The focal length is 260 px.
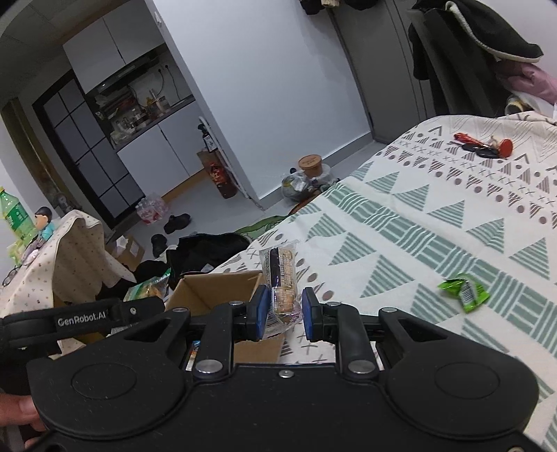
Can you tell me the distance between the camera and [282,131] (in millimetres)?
1424

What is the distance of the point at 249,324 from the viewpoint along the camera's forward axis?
0.090 meters

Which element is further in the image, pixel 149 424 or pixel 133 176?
pixel 133 176

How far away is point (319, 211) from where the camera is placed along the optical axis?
525mm

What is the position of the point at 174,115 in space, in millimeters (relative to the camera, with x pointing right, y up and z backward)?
(-1068, 1072, -2142)

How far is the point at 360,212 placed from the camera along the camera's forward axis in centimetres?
47.4

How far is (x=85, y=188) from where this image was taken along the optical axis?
2.358 meters

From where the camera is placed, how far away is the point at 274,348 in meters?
0.296

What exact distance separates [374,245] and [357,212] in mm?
95

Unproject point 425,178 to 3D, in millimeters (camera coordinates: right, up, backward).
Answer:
(276, 99, -459)

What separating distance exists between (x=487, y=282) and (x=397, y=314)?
0.915 ft

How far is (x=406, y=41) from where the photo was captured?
0.939 meters

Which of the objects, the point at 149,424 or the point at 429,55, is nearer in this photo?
the point at 149,424

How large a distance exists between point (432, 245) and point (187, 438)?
0.394 m

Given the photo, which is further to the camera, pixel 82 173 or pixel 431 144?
pixel 82 173

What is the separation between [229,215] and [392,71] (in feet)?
4.449

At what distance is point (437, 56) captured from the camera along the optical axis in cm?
54.7

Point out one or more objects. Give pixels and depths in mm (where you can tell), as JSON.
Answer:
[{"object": "bright green sweet packet", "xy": [465, 292], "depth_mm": 244}, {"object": "clear-wrapped wafer bar", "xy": [280, 278]}]
